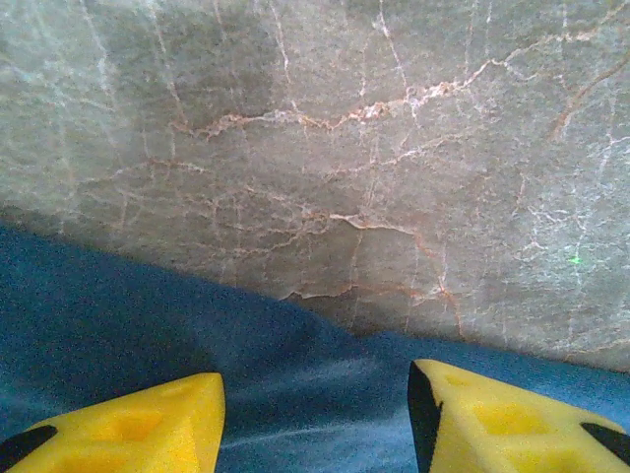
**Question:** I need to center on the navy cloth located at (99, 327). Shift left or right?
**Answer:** left

